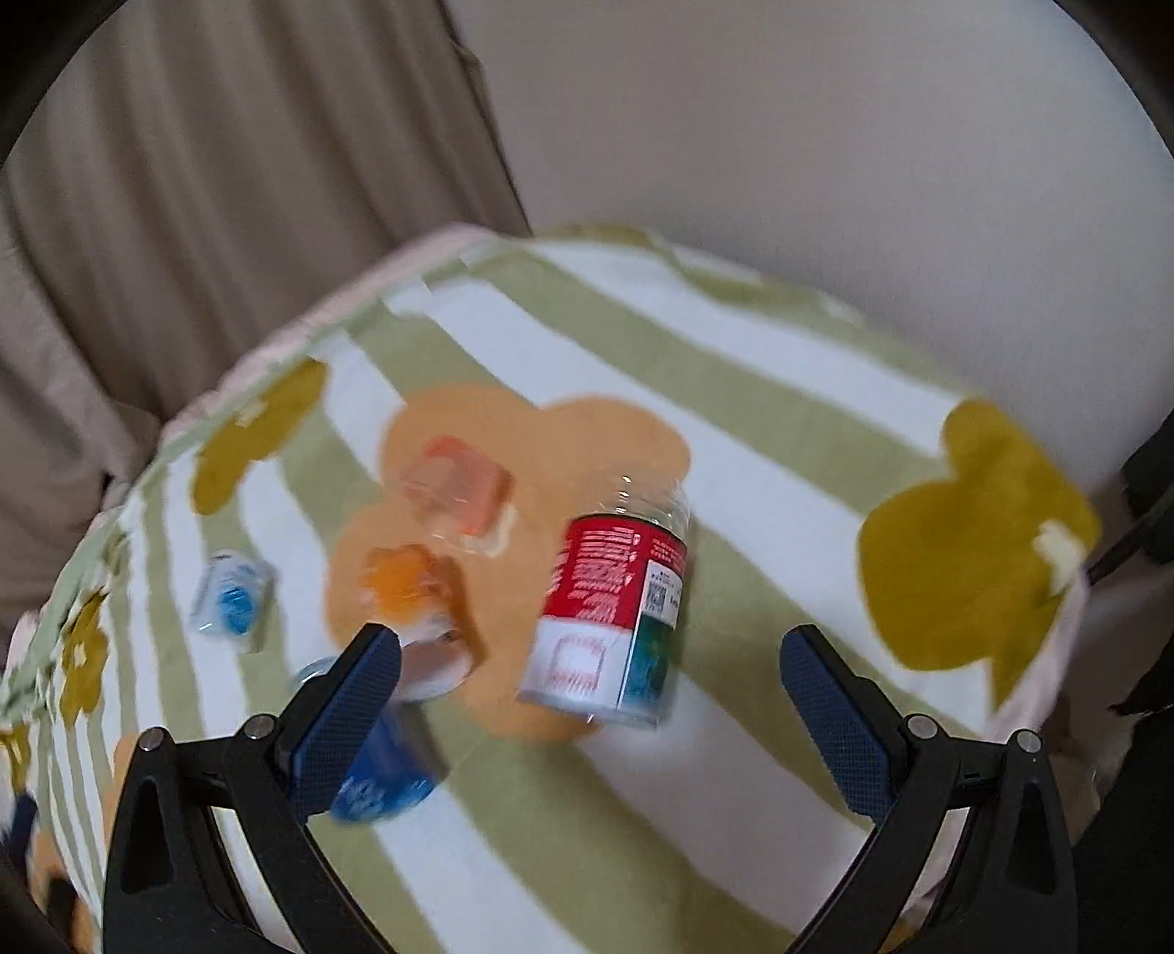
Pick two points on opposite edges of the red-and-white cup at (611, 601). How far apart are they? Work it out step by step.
Actual size ≈ 6.2 cm
Edge pixels: (550, 590), (682, 615)
Size in pixels = √((682 - 550)² + (615 - 590)²) = 134 px
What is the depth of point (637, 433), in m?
0.304
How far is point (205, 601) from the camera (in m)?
0.263
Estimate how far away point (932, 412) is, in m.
0.244
